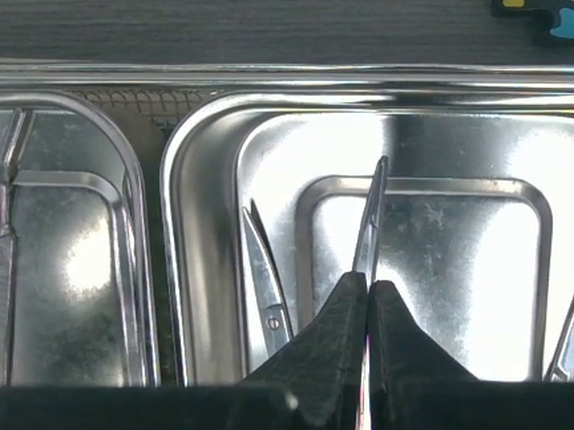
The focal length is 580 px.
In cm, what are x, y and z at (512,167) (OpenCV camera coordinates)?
(8.2, -1.7, 20.0)

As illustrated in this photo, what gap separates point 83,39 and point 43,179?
0.189 ft

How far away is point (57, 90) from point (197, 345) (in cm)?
9.3

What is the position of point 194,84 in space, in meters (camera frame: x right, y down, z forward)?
(-0.024, -0.036, 0.164)

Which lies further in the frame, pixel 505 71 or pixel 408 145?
pixel 408 145

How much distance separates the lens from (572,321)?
0.669ft

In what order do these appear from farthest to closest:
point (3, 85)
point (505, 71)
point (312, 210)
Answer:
point (312, 210) > point (3, 85) > point (505, 71)

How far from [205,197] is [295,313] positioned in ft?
0.20

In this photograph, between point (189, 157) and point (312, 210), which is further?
point (312, 210)

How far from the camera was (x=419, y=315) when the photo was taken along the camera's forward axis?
8.64 inches

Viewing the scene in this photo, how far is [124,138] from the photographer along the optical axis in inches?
7.07

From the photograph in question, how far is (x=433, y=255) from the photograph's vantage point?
214 mm

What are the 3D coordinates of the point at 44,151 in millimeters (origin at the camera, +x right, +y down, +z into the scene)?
(-94, -25, 243)

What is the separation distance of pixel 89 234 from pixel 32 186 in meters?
0.03

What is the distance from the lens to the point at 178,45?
0.733 feet

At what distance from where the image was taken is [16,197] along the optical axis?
0.25m

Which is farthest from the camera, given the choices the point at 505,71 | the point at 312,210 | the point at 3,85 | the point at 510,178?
the point at 312,210

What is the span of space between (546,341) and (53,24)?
8.84 inches

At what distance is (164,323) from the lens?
204 millimetres

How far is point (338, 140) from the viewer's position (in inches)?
8.43

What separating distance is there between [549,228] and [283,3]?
0.419 feet

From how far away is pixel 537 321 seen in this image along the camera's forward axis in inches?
8.23

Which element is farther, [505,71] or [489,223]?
[489,223]
